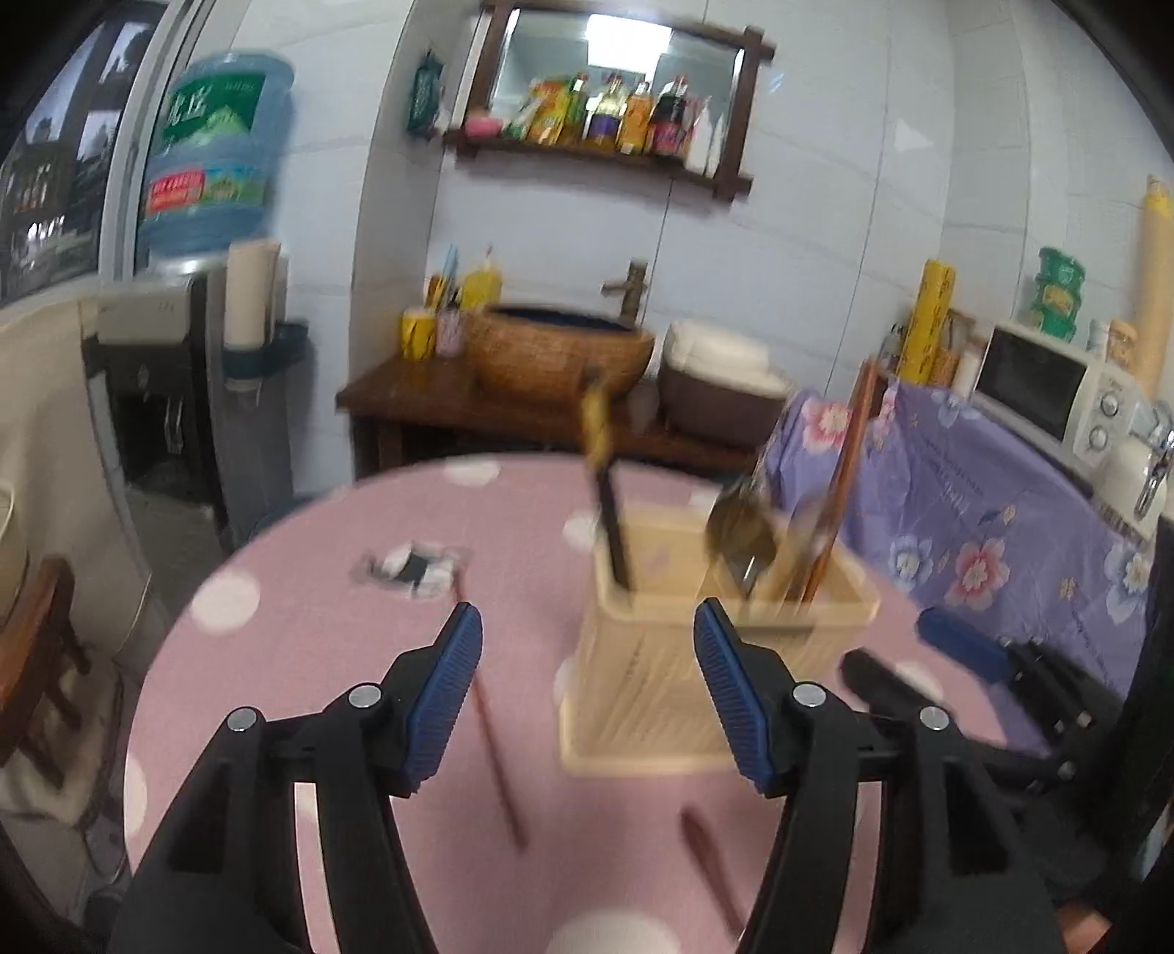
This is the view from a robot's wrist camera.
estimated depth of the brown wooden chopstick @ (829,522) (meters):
0.23
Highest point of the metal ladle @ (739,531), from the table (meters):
0.18
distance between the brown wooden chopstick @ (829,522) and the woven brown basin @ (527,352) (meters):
0.62
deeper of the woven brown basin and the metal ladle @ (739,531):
woven brown basin
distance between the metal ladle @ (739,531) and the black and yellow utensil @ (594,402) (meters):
0.10
